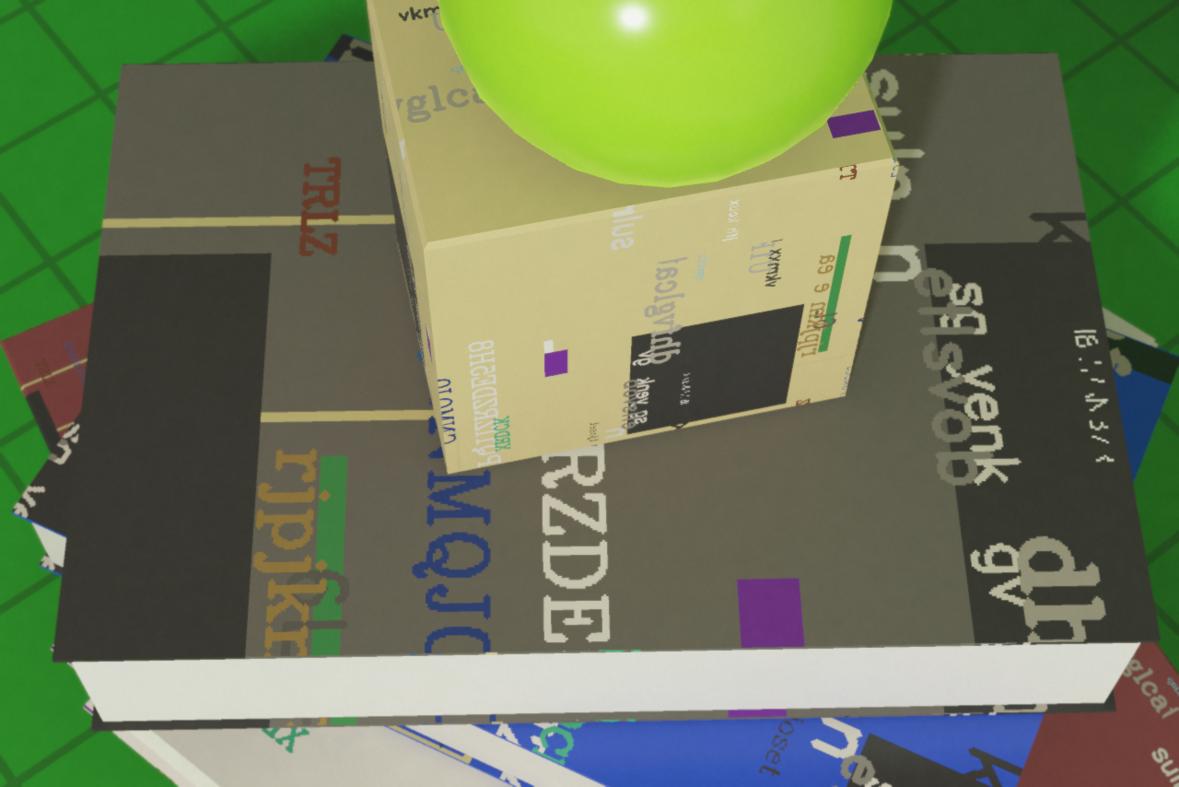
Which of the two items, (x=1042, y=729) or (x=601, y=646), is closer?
(x=601, y=646)

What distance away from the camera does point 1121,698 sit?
42.2 centimetres

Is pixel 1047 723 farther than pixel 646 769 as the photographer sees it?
Yes

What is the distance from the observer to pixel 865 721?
0.360 metres

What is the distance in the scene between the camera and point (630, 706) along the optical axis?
35.8cm

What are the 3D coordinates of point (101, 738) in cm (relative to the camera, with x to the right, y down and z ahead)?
(-11.8, 8.4, 49.5)

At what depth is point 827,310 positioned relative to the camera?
32.8 cm

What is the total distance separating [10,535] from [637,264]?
27.3 cm

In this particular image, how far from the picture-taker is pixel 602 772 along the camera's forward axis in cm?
35.5

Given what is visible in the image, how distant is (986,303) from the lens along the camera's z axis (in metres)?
0.366

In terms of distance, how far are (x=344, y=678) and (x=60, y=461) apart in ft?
0.262

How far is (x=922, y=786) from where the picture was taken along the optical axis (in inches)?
13.96

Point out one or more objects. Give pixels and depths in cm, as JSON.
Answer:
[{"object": "book", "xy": [602, 563], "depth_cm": 34.0}]

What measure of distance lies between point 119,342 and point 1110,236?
0.313 meters

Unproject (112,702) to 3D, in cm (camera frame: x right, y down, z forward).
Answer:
(-8.2, 5.3, 35.1)

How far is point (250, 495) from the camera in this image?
0.346 m

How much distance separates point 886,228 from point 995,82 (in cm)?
4.1
